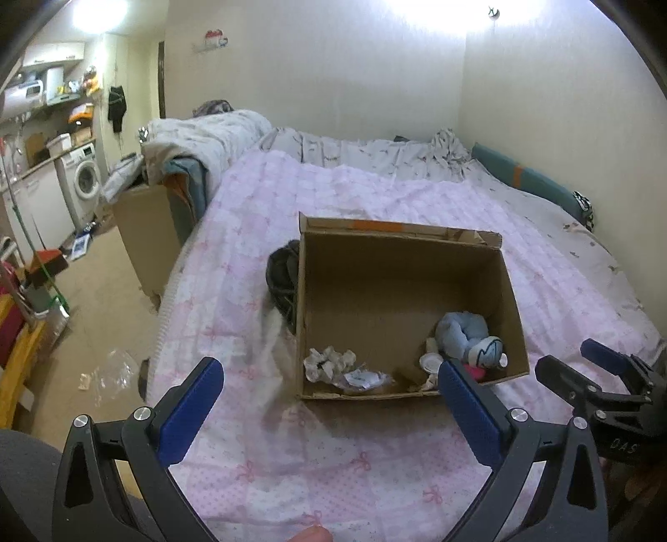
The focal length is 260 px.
Question: If you stretched a string from the dark garment seen at column 284, row 279 straight to the spot at column 444, row 145, how long would it be? (Unit: cm) Answer in a sentence.
Answer: distance from the dark garment seen at column 284, row 279 to the spot at column 444, row 145 is roughly 158.8 cm

Question: What is the distance between the camera and the dark garment seen at column 284, row 279? (Unit: cm) Answer in a sentence.
Answer: The distance between the lens and the dark garment seen at column 284, row 279 is 40.2 cm.

Question: Which sits closer to the camera, the spot at column 400, row 170 or the spot at column 426, row 307, in this frame? Answer in a sentence.
Answer: Of the spot at column 400, row 170 and the spot at column 426, row 307, the one in front from the camera's view is the spot at column 426, row 307.

Question: From this vantage point, how far off is the spot at column 444, row 145? (Unit: cm) Answer in a sentence.
Answer: The range from the camera to the spot at column 444, row 145 is 140.6 cm.

Question: Compute the depth of the spot at column 203, row 334 in camera coordinates. (Unit: cm) Answer in a sentence.
Answer: From the viewpoint of this photo, the spot at column 203, row 334 is 33.2 cm away.

Question: how far away is the spot at column 294, row 332 from the camera in this shot
(Unit: cm) Answer in a sentence.
Answer: The camera sees the spot at column 294, row 332 at a depth of 36.5 cm.

